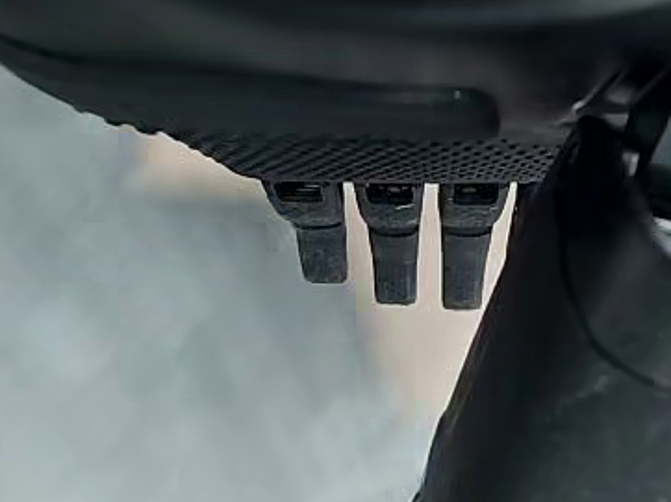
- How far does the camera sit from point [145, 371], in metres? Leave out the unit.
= 0.717
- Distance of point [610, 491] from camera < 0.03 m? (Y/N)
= N
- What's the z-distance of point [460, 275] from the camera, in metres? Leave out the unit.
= 0.168
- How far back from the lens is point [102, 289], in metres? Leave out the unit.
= 0.679
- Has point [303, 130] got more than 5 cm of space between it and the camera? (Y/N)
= Y
